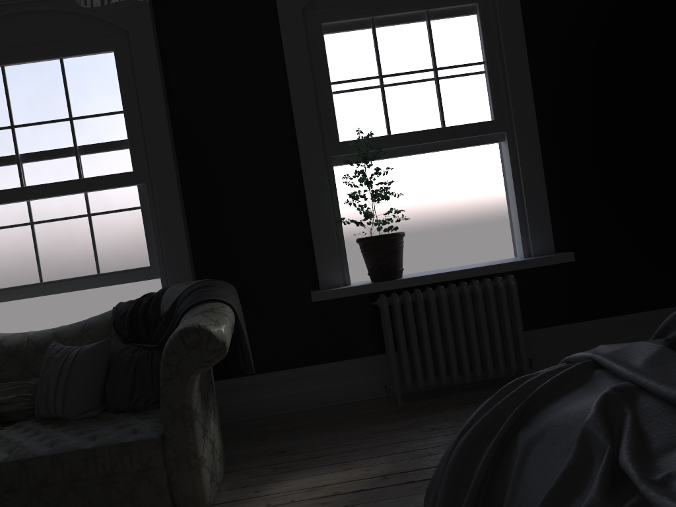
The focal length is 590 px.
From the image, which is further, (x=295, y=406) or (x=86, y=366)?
(x=295, y=406)

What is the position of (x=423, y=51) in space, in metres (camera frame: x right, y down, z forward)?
(0.66, -1.64, 4.50)

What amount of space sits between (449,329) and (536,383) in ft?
7.28

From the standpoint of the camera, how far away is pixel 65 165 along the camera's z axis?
4.36m

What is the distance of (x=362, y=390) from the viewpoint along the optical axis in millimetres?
4565

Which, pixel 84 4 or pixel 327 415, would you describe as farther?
pixel 327 415

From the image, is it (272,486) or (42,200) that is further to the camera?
(42,200)

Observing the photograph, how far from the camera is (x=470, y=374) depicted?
168 inches

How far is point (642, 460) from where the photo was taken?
133 cm

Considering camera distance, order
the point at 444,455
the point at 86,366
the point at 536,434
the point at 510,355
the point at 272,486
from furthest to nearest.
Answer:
1. the point at 510,355
2. the point at 86,366
3. the point at 272,486
4. the point at 444,455
5. the point at 536,434

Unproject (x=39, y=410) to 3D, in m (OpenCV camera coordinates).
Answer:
(-1.79, 0.87, 3.50)

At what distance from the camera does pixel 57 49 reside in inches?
170

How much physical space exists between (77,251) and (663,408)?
13.4ft

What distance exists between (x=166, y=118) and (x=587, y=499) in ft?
12.8

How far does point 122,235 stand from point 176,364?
194cm

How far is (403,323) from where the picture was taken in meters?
4.24

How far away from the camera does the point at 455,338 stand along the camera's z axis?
14.6 feet

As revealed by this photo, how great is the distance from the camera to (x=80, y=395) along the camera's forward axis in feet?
11.1

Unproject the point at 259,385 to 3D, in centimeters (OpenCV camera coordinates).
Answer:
(-61, 94, 454)

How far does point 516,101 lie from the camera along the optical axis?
14.7 feet

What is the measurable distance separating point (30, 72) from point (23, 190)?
2.88 feet

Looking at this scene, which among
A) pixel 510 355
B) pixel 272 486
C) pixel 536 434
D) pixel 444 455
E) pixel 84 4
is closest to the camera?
pixel 84 4

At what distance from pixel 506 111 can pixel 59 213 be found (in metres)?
3.49
